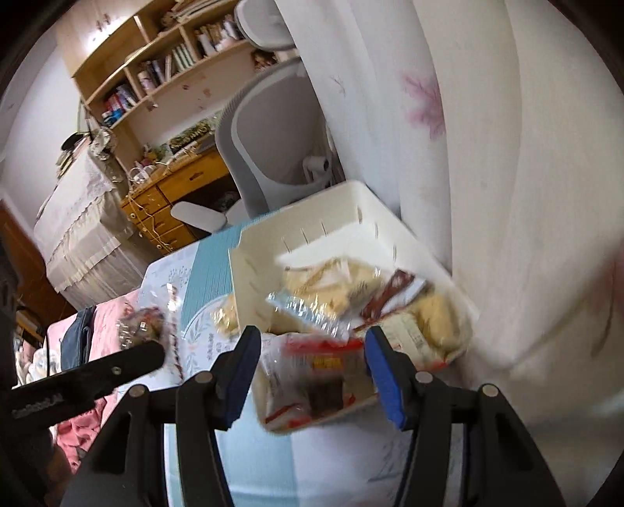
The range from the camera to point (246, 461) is 233 mm.
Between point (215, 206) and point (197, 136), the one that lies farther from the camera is point (215, 206).
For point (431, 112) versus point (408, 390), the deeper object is point (431, 112).
